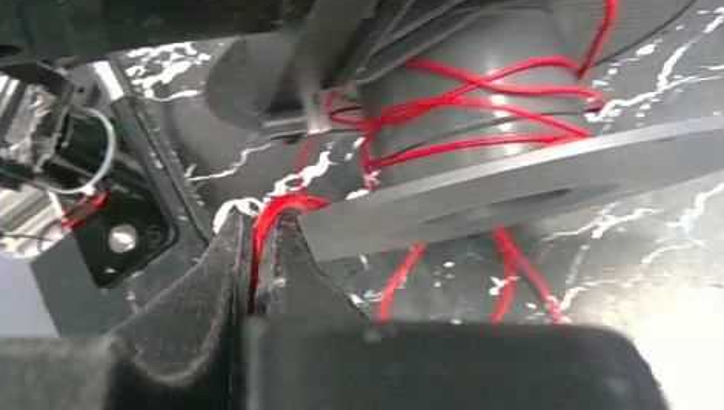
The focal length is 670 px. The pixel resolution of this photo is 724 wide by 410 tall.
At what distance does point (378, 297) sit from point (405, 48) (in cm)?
25.0

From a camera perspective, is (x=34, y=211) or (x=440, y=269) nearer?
(x=440, y=269)

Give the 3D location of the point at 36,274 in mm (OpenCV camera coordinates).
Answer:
(-238, 51, 470)

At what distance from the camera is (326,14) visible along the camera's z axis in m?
0.112

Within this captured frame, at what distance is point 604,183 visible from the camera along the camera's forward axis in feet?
0.702

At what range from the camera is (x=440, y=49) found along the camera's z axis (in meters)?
0.194

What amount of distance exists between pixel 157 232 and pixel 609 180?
332mm

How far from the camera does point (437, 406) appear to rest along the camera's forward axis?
3.3cm

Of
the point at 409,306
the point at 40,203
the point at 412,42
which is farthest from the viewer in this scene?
the point at 40,203

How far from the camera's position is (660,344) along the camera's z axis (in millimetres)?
372

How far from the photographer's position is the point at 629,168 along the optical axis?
0.187 metres

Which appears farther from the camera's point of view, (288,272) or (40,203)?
(40,203)

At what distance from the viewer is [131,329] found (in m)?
0.081

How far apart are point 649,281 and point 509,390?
1.237 ft

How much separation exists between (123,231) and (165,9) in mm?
373

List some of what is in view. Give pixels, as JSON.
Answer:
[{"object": "red cable strand", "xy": [458, 102]}]

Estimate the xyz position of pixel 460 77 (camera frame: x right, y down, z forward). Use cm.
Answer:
(2.8, -3.7, 19.3)

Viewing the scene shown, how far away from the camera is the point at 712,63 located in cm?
39.6
